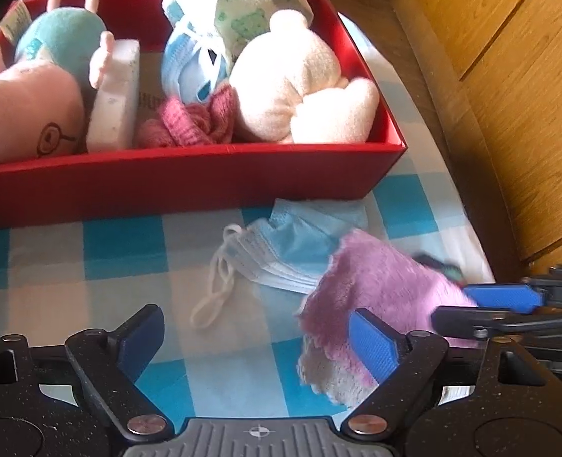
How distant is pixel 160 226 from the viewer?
23.8 cm

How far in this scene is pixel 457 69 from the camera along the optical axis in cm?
70.0

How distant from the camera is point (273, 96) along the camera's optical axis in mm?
228

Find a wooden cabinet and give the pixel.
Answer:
[561, 39]

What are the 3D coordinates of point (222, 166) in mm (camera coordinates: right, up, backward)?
(-32, 35, -204)

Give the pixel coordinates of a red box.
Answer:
(181, 185)

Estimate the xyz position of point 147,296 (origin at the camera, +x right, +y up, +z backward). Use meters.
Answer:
(-0.082, -0.042, -0.217)

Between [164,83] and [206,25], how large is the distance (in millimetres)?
56

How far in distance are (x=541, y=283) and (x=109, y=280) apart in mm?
271

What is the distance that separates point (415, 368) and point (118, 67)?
0.233 meters

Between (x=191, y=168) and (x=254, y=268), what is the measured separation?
0.262 ft

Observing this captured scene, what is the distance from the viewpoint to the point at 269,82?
0.223 meters

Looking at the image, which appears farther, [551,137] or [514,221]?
[514,221]

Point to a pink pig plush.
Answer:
[18,114]

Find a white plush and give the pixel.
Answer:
(300, 90)

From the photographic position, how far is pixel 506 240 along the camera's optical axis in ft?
1.801

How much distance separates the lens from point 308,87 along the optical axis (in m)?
0.226

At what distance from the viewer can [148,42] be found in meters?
0.295

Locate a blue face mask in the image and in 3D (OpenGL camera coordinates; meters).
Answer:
(290, 235), at (0.006, -0.005, -0.238)

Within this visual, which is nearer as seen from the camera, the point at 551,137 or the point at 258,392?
the point at 258,392

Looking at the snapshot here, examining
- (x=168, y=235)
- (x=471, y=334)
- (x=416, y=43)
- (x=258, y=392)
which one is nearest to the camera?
(x=471, y=334)

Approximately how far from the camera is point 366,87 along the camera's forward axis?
0.769 feet

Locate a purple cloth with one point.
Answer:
(379,284)
